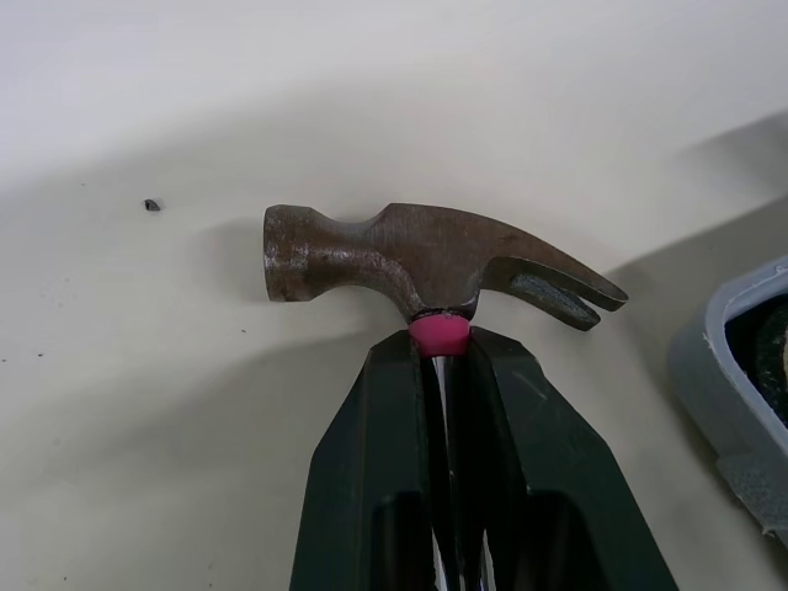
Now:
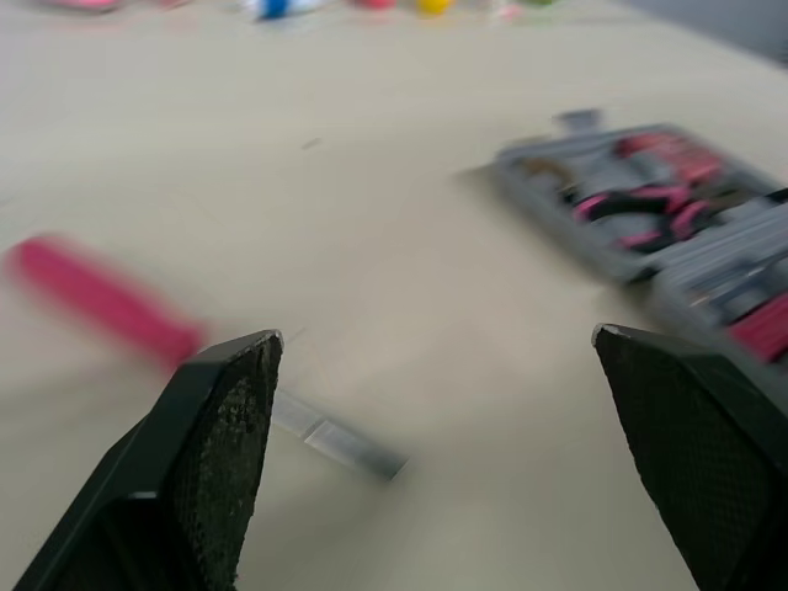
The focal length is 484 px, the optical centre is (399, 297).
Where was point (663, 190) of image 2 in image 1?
out of view
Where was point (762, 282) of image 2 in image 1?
out of view
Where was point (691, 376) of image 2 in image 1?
on the gripper
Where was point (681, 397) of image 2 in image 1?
on the gripper
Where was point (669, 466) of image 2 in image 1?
on the gripper
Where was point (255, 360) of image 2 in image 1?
on the gripper
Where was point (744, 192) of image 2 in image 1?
out of view
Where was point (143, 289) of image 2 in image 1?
out of view
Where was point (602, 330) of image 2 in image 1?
on the gripper
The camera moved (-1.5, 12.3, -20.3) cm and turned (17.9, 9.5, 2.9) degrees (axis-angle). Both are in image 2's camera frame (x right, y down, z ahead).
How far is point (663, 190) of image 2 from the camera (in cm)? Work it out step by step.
In image 1: out of view, so can't triangulate
Depth by eye ~ 30.5 cm
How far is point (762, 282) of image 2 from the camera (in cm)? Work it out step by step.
In image 1: out of view, so can't triangulate
Depth by eye ~ 25.1 cm
